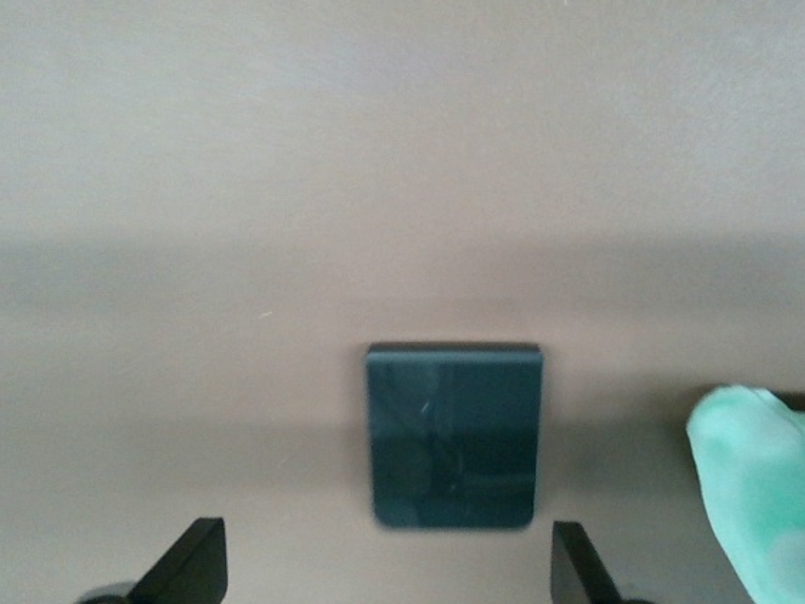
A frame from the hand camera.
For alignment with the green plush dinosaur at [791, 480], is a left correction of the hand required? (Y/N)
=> N
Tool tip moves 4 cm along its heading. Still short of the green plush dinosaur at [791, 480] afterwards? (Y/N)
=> N
